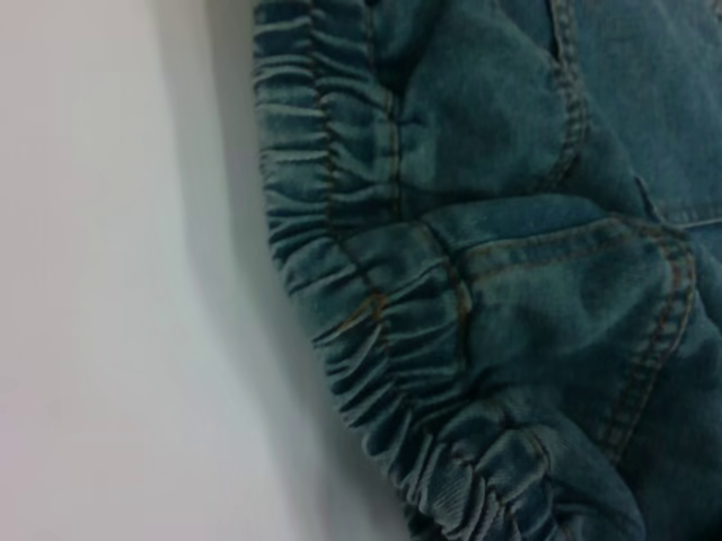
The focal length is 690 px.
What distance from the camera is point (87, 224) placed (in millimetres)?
163

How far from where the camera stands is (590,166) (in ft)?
0.74

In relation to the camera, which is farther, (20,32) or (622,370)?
(622,370)

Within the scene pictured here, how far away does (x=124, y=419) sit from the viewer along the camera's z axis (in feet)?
0.53

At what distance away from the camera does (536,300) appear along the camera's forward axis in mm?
204

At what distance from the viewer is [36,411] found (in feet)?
0.50

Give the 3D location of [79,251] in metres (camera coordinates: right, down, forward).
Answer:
(-0.063, -0.005, 0.161)

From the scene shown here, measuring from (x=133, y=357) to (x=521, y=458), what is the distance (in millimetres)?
108

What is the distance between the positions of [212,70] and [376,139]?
4.8cm

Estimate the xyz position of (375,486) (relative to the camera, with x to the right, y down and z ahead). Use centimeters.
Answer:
(0.6, 5.9, 19.0)

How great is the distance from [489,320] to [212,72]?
4.07 inches

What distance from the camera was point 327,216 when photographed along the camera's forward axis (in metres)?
0.19

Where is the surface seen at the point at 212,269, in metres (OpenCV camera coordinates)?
(-0.036, -0.001, 0.176)

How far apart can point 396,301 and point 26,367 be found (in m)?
0.09

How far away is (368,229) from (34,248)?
0.279 feet

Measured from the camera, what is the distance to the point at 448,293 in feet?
0.64

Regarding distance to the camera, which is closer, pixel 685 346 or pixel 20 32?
pixel 20 32

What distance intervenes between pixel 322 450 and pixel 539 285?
0.262 ft

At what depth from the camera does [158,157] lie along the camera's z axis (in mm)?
174

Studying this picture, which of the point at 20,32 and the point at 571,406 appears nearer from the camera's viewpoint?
the point at 20,32

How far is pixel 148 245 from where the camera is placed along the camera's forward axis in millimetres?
169
